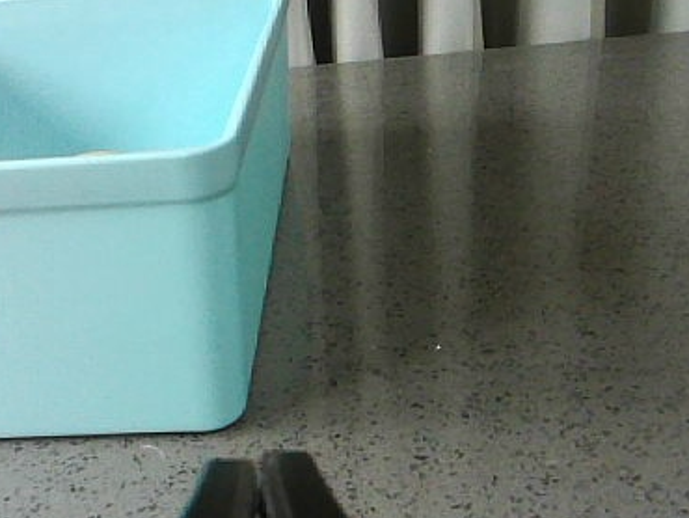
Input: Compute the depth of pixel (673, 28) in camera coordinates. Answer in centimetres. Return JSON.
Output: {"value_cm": 75.4}
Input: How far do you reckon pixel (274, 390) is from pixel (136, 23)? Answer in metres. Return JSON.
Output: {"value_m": 0.304}
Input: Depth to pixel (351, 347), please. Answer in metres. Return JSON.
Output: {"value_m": 0.354}
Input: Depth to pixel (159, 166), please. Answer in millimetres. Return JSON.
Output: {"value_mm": 252}
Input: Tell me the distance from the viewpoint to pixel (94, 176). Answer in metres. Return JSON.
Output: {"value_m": 0.254}
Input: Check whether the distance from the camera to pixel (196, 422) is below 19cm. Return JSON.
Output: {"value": false}
